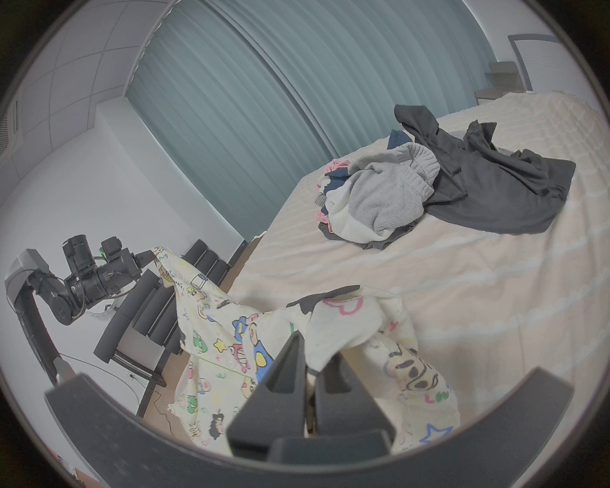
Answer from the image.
Prompt: Please tell me the depth of pixel (198, 293) as seen from the camera.
Response: about 0.204 m

Prompt: Can you tell how far pixel (206, 326) is from the camera?
Response: about 0.212 m

Prompt: camera to pixel (289, 262) distance pls
Response: about 0.471 m

Prompt: How far does the camera sit from pixel (302, 221)?
Response: about 0.628 m

Prompt: Figure out whether pixel (232, 167) or pixel (367, 131) is nearer the camera.
Response: pixel (367, 131)

Prompt: please estimate depth for pixel (364, 192)
Response: about 0.322 m

Prompt: From pixel (206, 326), how far is pixel (232, 167)?
Response: about 1.747 m

